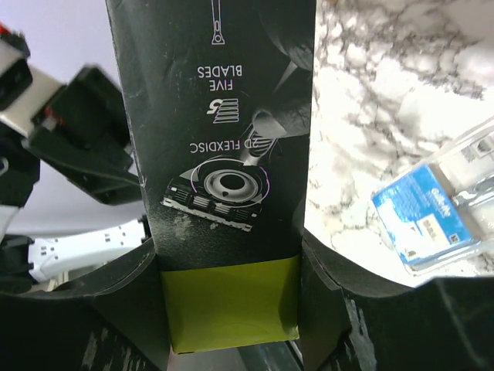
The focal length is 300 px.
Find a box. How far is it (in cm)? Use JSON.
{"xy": [217, 71], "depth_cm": 8.3}
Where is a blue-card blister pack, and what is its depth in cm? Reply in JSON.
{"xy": [434, 210], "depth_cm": 28.7}
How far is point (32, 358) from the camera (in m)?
0.049
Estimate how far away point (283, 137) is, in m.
0.094
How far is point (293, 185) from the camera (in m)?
0.101
